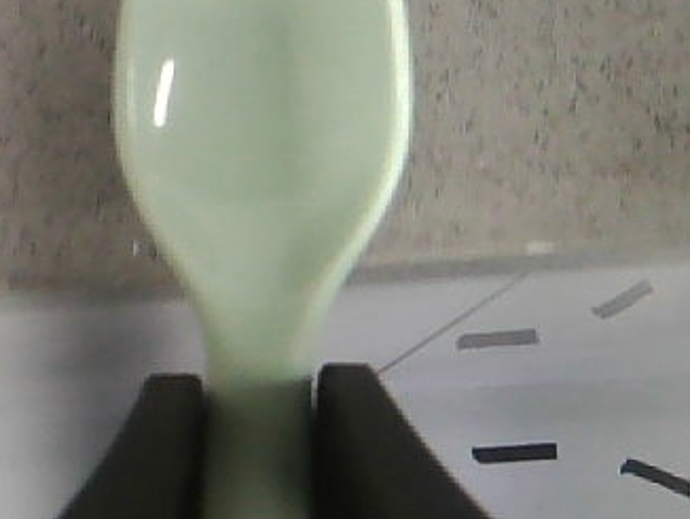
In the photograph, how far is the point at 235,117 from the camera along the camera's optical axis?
131mm

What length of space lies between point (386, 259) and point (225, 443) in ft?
0.804

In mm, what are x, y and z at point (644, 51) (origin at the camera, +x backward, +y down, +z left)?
(-394, -77, -110)

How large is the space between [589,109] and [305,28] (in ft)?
0.882

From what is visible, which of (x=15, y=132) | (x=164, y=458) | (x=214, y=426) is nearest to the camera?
(x=164, y=458)

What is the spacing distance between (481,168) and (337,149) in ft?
0.818

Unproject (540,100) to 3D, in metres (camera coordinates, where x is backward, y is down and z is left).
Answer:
(-0.383, -0.058, -0.071)

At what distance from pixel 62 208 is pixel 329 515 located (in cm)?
26.3

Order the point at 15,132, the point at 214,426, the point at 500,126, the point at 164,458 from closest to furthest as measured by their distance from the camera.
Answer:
the point at 164,458 → the point at 214,426 → the point at 15,132 → the point at 500,126

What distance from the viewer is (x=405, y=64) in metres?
0.130

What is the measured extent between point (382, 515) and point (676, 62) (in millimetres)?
341

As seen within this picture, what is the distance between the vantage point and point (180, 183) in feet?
0.419

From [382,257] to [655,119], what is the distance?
114 mm

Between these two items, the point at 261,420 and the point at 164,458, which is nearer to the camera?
the point at 164,458

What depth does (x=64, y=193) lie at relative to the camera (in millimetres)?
351

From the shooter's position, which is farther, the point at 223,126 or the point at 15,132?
the point at 15,132

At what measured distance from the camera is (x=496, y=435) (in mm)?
1078

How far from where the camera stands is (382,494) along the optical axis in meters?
0.092

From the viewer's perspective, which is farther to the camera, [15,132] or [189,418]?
[15,132]

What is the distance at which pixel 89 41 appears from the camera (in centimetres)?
36.5

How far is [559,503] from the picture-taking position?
1.045 metres

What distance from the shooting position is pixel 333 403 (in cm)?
10.9

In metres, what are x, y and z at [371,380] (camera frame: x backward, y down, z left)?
(-0.116, 0.013, -0.003)
